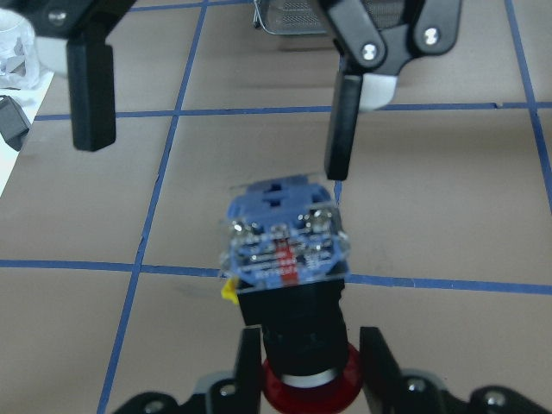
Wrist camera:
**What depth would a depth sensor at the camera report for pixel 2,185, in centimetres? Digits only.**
59.2

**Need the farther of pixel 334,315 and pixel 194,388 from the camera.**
pixel 194,388

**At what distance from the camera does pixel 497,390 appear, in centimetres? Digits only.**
10.4

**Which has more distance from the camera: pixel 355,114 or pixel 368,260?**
pixel 368,260

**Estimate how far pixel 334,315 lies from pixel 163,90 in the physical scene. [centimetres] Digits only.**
56.3

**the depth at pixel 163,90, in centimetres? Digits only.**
61.1

